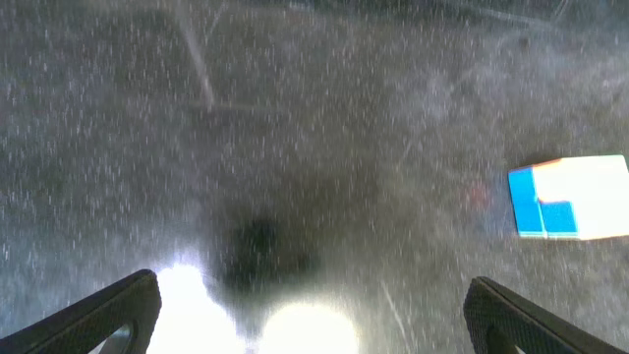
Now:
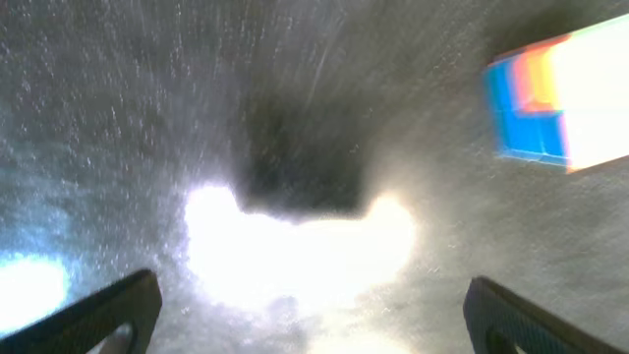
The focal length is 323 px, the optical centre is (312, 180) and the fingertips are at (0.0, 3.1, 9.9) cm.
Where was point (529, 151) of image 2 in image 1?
[535, 232]
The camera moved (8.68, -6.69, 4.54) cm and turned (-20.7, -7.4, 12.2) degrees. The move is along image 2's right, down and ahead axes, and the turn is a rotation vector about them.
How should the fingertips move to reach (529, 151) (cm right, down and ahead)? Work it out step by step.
In image 1: (535, 232)
Lens distortion: small
Without the rotation = (535, 232) rotated by (20.7, 7.4, -12.2) degrees = (607, 53)
Parallax in y = 53 - 151 = -98 px
Pixels from centre = 53 - 180 = -127 px
Depth = (focal length * move down - pixels from centre * move ahead) / parallax = (323 * (-6.69) - (-127) * 4.54) / (-98) = (-2160.87 - (-576.58)) / (-98) = -1584.29 / (-98) = 16.2 cm
Right of the camera = (x - centre x) * depth / focal length = (529 - 312) * 16.2 / 323 = 10.9 cm
Down from the camera = (y - centre y) * depth / focal length = (151 - 180) * 16.2 / 323 = -1.5 cm
Offset = (right, down, depth) - fingertips = (10.9, -1.5, 16.2) - (0.0, 3.1, 9.9) = (10.9, -4.6, 6.3) cm
Is that point where the fingertips would close? no
